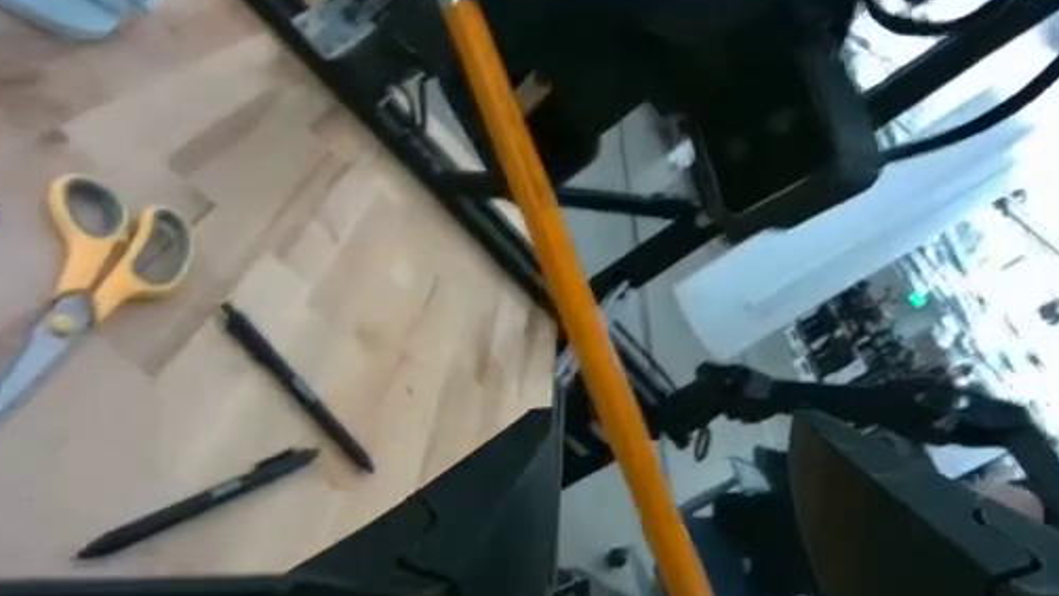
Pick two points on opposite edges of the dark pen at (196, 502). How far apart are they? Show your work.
True size ≈ 13.6 cm
Endpoints: (77, 557), (314, 449)
Size in the image = √((314 − 77)² + (557 − 449)²) = 260 px
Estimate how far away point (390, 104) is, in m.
0.720
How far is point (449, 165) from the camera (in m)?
0.753
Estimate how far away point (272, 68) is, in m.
0.617
